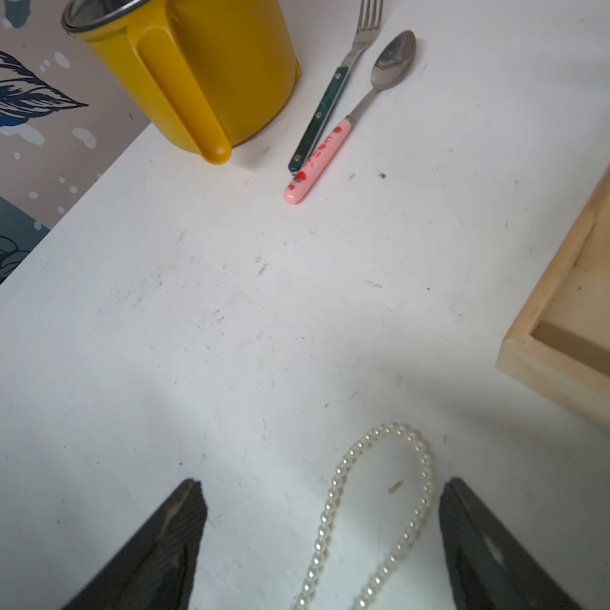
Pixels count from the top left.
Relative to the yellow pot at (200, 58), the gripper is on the right.
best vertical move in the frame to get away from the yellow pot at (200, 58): down
